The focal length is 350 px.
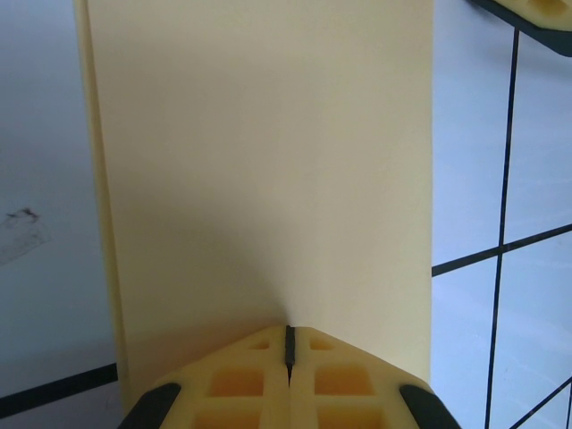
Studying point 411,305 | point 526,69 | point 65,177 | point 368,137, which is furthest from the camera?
point 526,69

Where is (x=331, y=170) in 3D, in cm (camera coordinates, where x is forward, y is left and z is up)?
(9.5, -1.3, 1.2)

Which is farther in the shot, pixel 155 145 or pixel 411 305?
pixel 411 305

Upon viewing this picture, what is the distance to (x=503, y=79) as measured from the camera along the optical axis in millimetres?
134

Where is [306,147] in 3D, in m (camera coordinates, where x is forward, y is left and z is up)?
(0.090, -0.006, 0.018)

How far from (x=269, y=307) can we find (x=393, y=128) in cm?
6.4

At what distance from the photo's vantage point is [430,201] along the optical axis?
120 mm

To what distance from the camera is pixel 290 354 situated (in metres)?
0.074

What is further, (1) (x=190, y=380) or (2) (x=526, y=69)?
(2) (x=526, y=69)

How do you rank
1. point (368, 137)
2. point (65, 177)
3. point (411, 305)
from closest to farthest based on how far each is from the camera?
point (65, 177), point (368, 137), point (411, 305)

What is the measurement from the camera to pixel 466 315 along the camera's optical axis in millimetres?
142

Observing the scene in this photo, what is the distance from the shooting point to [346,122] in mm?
96

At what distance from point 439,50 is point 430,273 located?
0.074 m

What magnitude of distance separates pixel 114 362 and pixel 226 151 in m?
0.050

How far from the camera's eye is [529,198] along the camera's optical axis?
157 mm

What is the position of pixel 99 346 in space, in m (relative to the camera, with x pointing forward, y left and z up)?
(0.071, 0.037, -0.026)

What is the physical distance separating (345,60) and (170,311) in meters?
0.076

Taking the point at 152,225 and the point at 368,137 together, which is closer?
the point at 152,225

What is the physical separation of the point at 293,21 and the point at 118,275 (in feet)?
0.228

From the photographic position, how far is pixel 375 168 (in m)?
0.104

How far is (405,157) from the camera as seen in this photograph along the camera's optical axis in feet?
0.361

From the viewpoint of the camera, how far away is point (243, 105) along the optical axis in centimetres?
8.0

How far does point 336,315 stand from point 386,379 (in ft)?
0.125
